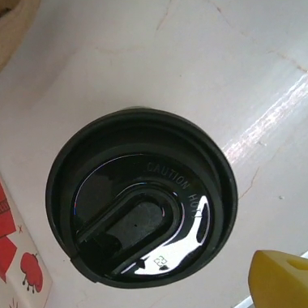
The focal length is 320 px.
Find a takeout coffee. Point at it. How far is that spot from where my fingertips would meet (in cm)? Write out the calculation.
Where the fingertips would meet: pixel (112, 268), depth ≈ 9.4 cm
Takeout coffee: pixel (141, 194), depth ≈ 13.3 cm
Forward = object depth − fingertip depth = 13.3 − 9.4 = 3.9 cm
Right of the fingertips ≈ 1.3 cm
Down from the fingertips ≈ -1.6 cm
Total distance = √(forward² + right² + down²) = √(3.9² + 1.3² + (-1.6)²) = 4.4 cm
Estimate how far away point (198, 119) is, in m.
0.244
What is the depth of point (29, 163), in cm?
26.6
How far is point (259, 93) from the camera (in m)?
0.235
